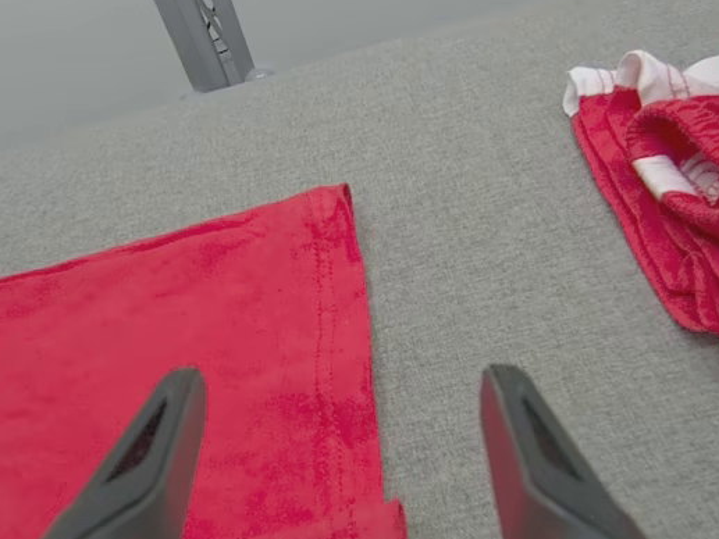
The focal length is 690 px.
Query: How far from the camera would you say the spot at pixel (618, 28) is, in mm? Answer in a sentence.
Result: Relative to the camera, the spot at pixel (618, 28) sits at a depth of 359 millimetres.
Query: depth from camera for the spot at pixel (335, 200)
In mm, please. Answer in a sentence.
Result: From the viewpoint of this photo, the spot at pixel (335, 200) is 271 millimetres away.
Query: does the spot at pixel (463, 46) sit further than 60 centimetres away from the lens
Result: Nope
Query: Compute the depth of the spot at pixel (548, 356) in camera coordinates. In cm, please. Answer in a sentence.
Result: The spot at pixel (548, 356) sits 20.8 centimetres from the camera.
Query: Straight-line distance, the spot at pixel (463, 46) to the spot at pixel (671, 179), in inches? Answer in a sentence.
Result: The distance from the spot at pixel (463, 46) to the spot at pixel (671, 179) is 7.4 inches.
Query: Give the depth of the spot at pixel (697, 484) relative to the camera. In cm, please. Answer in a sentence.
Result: Relative to the camera, the spot at pixel (697, 484) sits at a depth of 17.3 centimetres.
